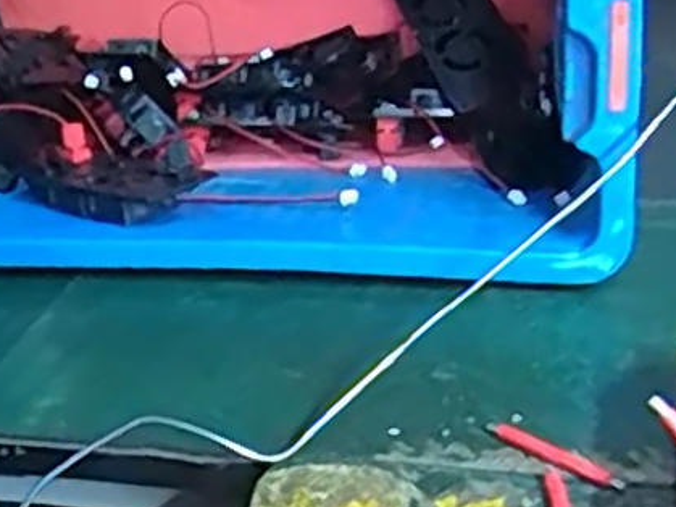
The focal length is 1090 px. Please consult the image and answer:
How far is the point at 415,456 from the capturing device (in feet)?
1.391

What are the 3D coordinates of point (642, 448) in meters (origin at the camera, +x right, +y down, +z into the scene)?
(0.112, 0.072, 0.422)

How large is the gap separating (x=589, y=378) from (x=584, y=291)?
82 millimetres

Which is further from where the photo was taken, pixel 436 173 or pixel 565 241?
pixel 436 173

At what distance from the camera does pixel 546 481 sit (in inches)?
15.70

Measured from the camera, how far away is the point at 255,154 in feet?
2.471

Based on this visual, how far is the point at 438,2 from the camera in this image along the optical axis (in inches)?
30.16

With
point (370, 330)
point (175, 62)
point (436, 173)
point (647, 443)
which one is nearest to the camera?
point (647, 443)

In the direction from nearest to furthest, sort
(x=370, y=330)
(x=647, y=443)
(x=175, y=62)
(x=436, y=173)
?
(x=647, y=443) < (x=370, y=330) < (x=436, y=173) < (x=175, y=62)

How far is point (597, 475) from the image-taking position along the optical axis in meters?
0.405

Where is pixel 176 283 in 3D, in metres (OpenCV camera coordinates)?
(-0.085, 0.016, 0.571)

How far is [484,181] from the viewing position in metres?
0.649

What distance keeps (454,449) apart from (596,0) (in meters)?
0.215

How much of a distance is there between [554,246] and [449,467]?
0.556 feet

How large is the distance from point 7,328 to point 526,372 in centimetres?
28.3

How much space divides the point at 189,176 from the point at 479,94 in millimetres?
208

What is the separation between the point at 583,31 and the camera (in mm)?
512

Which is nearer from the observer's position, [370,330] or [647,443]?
[647,443]

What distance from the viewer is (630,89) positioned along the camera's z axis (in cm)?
51.2

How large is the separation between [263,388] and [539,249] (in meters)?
0.159

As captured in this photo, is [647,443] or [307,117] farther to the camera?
[307,117]

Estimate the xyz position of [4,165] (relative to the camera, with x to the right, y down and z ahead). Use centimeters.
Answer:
(-22.1, -5.8, 70.3)

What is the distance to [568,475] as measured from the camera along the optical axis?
15.91 inches
